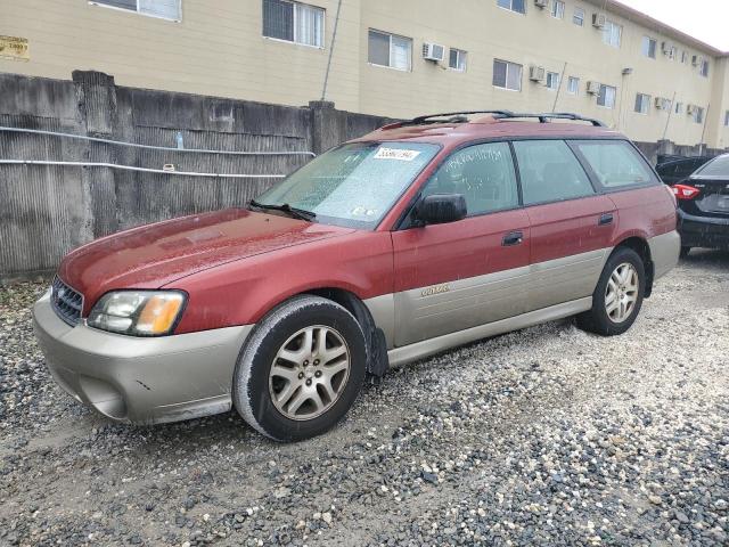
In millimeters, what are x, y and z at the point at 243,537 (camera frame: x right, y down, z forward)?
(-481, 1046, 2238)

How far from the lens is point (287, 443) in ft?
9.47

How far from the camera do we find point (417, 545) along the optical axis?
2.20 meters

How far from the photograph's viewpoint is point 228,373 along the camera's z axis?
2637mm

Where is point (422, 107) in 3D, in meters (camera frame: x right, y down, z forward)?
(1.57, -4.51, 15.38)

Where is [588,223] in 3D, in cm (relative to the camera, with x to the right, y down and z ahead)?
(164, -36, 414)

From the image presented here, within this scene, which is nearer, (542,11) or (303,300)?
(303,300)

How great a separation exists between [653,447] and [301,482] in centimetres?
180

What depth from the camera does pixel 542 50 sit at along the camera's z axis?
732 inches

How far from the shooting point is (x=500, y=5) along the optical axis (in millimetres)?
16906

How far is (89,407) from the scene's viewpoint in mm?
2656

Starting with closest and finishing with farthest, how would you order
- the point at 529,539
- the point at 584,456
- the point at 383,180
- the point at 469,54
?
the point at 529,539 → the point at 584,456 → the point at 383,180 → the point at 469,54

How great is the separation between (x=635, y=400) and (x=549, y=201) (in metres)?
1.44

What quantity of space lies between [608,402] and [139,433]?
2.69 metres

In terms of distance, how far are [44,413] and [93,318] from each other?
1018 millimetres

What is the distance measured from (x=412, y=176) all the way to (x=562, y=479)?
1.82 metres

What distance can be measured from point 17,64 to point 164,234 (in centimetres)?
741

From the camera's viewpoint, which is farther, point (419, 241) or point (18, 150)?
point (18, 150)

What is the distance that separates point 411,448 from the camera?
2.87 metres

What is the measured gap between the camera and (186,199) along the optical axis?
6.67 metres

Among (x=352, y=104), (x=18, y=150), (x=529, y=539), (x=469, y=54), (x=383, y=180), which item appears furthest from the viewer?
(x=469, y=54)

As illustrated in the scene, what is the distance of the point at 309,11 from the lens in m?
12.2

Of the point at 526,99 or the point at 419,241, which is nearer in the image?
the point at 419,241
